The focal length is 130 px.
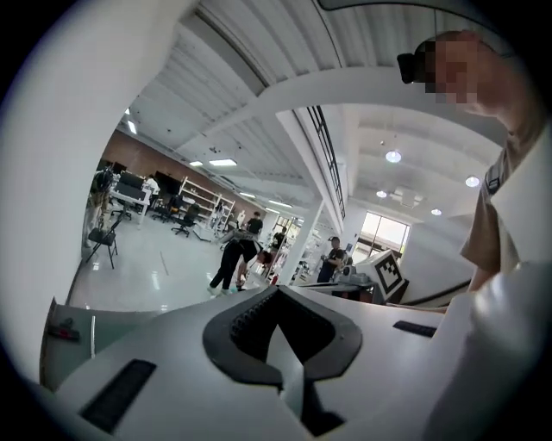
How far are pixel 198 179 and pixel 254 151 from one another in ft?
12.924

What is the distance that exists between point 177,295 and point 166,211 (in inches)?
165.36

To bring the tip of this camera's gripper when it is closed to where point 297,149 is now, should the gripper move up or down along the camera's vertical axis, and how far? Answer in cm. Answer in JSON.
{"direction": "up", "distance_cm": 110.7}

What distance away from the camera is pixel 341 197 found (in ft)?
18.194

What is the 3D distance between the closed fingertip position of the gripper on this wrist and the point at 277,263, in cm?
390.7

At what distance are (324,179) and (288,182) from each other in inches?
38.75

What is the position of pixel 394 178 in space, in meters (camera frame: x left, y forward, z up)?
(-5.755, 4.884, 2.135)

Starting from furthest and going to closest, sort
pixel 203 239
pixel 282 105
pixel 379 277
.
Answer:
1. pixel 203 239
2. pixel 282 105
3. pixel 379 277

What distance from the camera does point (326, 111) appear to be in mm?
2866

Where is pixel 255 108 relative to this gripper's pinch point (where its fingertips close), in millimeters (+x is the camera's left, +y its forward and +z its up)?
(235, 1085, 1355)

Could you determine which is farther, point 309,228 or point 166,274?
point 309,228

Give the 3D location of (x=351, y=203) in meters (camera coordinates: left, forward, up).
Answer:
(-4.721, 7.476, 1.184)

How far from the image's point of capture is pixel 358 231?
7023 mm

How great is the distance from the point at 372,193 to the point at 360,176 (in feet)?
4.620

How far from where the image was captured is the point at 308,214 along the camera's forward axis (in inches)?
125.98

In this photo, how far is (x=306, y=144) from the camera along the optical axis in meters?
1.835

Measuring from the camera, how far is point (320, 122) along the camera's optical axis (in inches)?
91.51

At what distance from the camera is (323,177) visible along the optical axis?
108.21 inches

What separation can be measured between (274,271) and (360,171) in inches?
253.62

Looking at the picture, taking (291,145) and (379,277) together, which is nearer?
(379,277)

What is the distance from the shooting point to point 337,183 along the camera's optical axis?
14.637 ft

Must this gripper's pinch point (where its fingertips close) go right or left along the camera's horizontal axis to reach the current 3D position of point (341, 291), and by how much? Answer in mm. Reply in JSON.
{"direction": "right", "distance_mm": 98}

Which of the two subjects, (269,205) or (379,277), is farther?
(269,205)

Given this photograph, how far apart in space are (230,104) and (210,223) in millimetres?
5031

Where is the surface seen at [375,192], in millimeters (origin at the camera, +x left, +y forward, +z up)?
(-5898, 6555, 1787)

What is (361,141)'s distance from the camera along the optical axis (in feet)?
13.617

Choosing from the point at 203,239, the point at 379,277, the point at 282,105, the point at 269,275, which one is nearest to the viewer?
the point at 379,277
